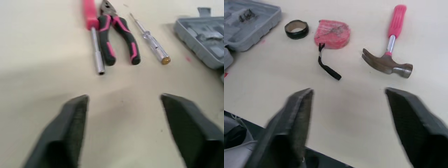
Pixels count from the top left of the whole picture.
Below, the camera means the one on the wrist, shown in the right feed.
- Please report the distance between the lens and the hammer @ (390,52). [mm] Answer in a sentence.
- The hammer @ (390,52) sits 207 millimetres from the camera.
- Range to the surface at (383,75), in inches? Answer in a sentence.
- The surface at (383,75) has a depth from the camera of 7.8 inches.
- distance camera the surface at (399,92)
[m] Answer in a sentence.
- From the lens, the surface at (399,92) is about 0.086 metres away.
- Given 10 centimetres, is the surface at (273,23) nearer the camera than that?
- Nope
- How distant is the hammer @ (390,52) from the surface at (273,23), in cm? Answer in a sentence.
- From the surface at (273,23) to the hammer @ (390,52) it is 22.6 centimetres.
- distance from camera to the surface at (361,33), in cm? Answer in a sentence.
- The surface at (361,33) sits 25.1 centimetres from the camera.
